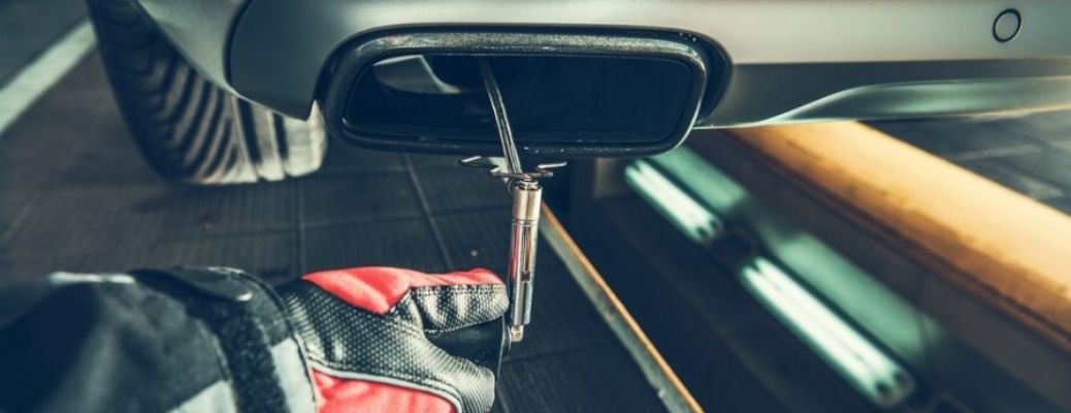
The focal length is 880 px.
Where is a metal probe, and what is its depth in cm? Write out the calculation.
Position in the image: (522, 209)
Endpoints: (483, 58), (524, 335)
Size in the image = √((524 - 483)² + (335 - 58)²) = 280 px
Real size ≈ 16.0 cm
Distance from the camera = focal length · real size / size in the image = 880 · 16.0 / 280 = 50.3 cm
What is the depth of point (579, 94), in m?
0.604
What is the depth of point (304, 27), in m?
0.453
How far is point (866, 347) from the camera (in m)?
0.689
